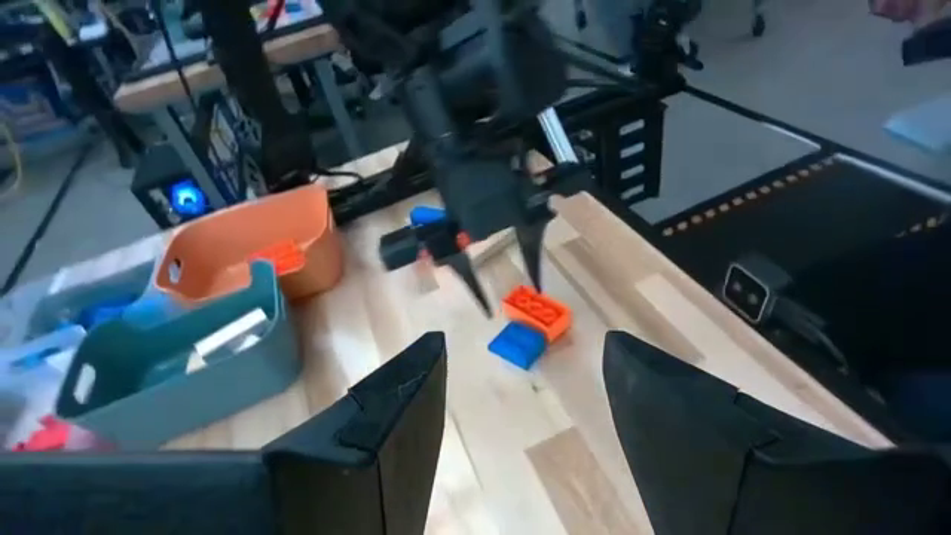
Q: Measuring sideways from the teal tray at (146, 401), which edge of the frame, left or right, could a ruler reach in the shortest distance?
1) left
2) right
A: 1) left
Q: Would rotating the camera to the left push the teal tray at (146, 401) further from the centre of view?
1) yes
2) no
A: 2) no
